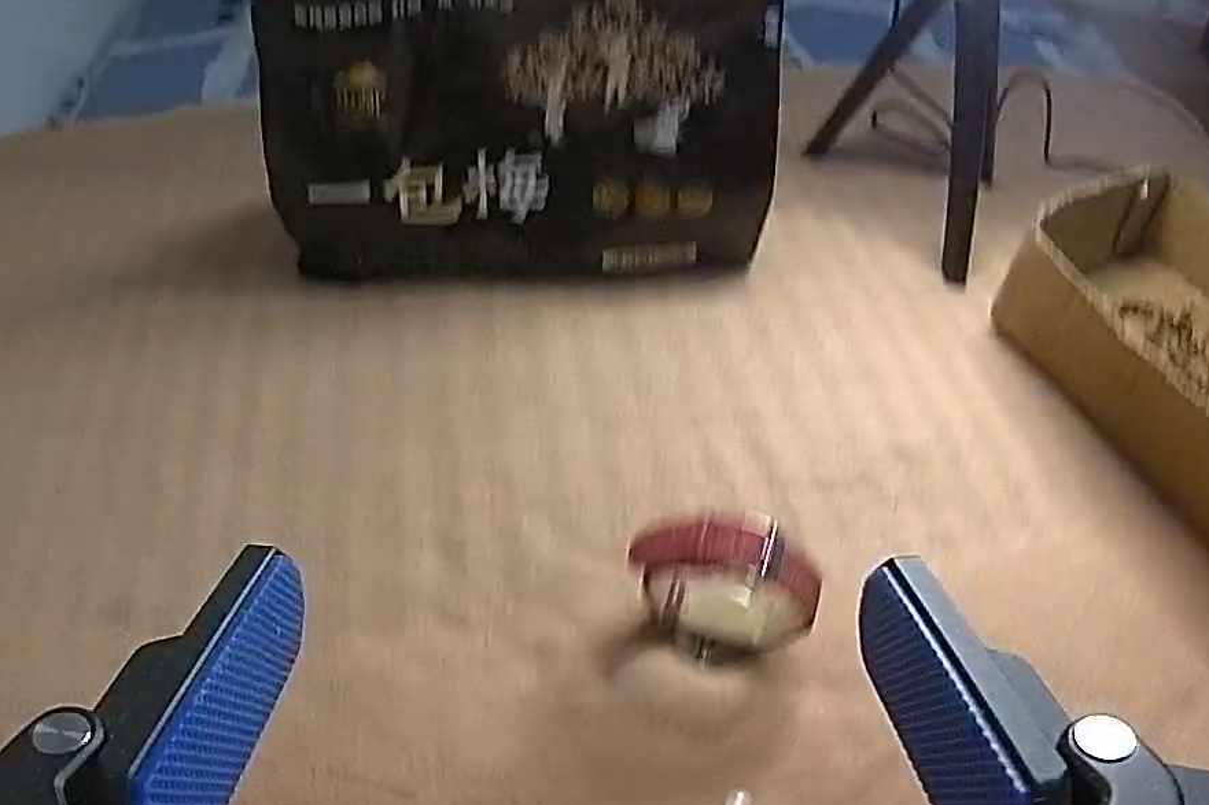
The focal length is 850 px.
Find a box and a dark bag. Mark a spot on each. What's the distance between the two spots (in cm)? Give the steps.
Box: pixel (1145, 237), depth ≈ 43.1 cm
Dark bag: pixel (443, 126), depth ≈ 36.4 cm
Difference in the image plane ≈ 41.0 cm
Depth difference = 43.1 - 36.4 = 6.7 cm
Total distance = sqrt(difference in the image plane^2 + depth difference^2) = sqrt(41.0^2 + 6.7^2) = 41.5 cm
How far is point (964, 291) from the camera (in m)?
0.41
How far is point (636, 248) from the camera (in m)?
0.40
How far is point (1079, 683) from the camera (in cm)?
25.6
